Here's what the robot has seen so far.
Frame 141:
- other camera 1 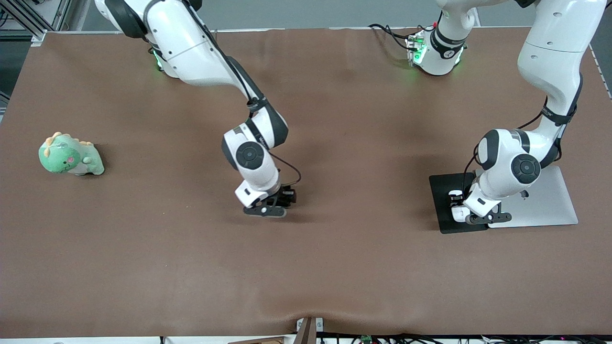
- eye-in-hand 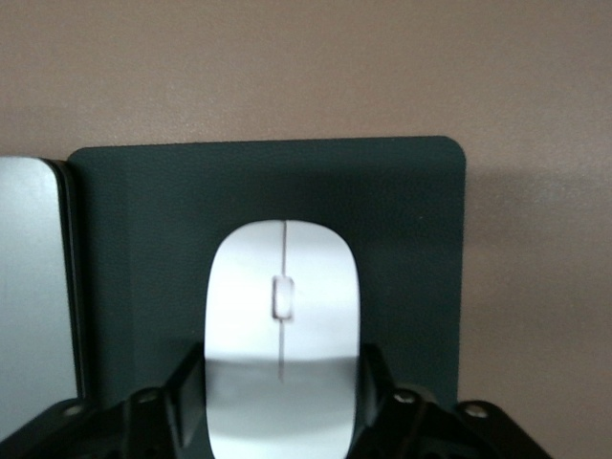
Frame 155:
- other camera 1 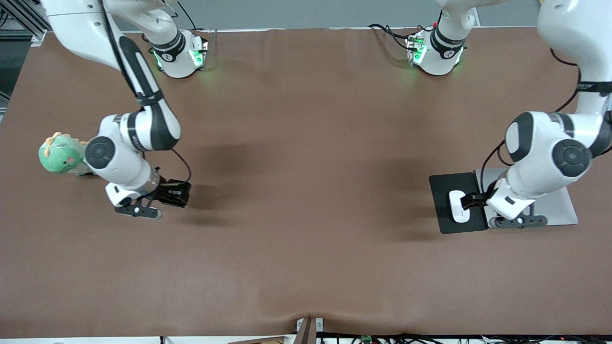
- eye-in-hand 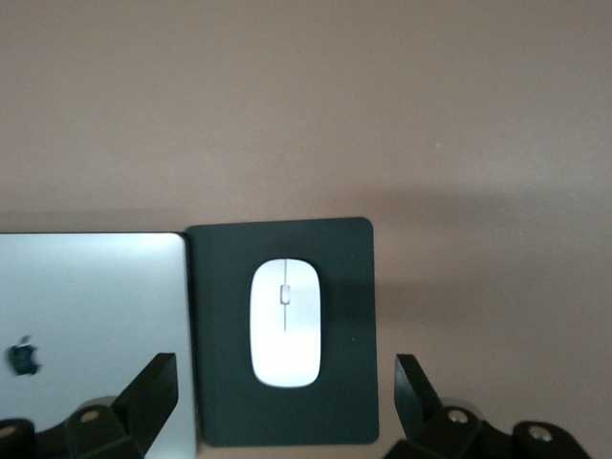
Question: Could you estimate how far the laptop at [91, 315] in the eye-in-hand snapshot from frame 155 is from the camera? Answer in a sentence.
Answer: From where the picture was taken, the laptop at [91, 315] in the eye-in-hand snapshot from frame 155 is about 31.8 cm away.

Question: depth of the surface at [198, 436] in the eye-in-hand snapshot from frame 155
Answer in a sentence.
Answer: The surface at [198, 436] in the eye-in-hand snapshot from frame 155 is at a depth of 34.1 cm.

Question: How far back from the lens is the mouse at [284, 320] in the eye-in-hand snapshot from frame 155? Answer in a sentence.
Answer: The estimated depth of the mouse at [284, 320] in the eye-in-hand snapshot from frame 155 from the camera is 30.6 cm.

